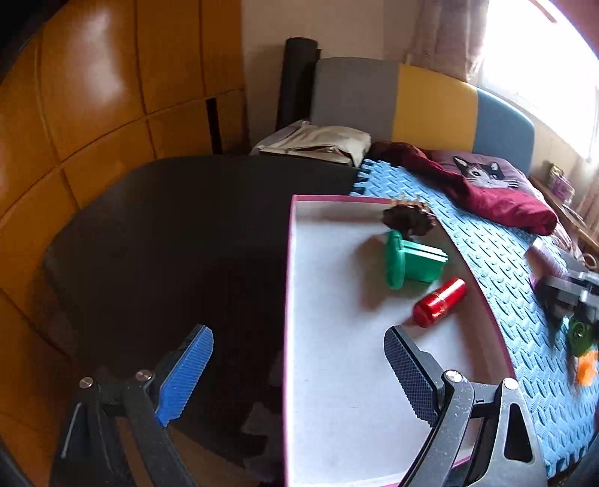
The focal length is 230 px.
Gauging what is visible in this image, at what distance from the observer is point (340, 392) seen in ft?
0.488

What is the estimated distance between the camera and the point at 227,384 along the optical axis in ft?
0.522

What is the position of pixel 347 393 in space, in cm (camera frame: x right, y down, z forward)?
(3.7, 9.7, 14.8)

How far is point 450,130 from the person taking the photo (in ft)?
2.312

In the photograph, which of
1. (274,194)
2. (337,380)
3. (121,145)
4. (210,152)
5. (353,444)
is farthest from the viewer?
(210,152)

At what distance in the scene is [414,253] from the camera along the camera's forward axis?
0.667 feet

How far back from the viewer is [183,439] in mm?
121

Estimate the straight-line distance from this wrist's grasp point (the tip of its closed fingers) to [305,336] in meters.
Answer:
0.059

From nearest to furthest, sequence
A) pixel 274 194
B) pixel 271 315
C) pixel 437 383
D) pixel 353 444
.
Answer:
pixel 437 383, pixel 353 444, pixel 271 315, pixel 274 194

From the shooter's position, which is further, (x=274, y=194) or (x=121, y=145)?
(x=121, y=145)

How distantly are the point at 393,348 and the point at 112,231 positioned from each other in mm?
475

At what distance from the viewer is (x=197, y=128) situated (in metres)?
0.892

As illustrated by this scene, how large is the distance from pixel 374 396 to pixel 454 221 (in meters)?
0.312

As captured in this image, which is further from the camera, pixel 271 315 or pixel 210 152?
pixel 210 152

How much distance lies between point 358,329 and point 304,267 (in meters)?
0.085

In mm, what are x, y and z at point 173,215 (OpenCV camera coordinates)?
(-214, -81, 351)

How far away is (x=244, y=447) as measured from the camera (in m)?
0.122

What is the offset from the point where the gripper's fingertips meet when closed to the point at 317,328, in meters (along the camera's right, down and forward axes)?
(0.017, 0.021, 0.057)

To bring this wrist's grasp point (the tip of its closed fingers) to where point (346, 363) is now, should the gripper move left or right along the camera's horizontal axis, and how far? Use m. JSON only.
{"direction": "right", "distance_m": 0.038}

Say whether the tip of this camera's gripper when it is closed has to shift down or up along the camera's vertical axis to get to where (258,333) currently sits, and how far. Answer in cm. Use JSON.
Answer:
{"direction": "down", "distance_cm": 2.8}

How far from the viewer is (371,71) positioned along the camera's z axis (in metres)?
0.706

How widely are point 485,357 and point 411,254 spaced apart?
0.131m

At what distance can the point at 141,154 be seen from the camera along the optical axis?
654 mm

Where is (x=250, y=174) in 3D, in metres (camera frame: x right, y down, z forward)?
(-0.098, -0.182, 0.446)

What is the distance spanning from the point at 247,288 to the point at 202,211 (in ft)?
0.629

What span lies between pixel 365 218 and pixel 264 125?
1.292 meters

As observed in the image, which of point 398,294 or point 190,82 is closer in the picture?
point 398,294
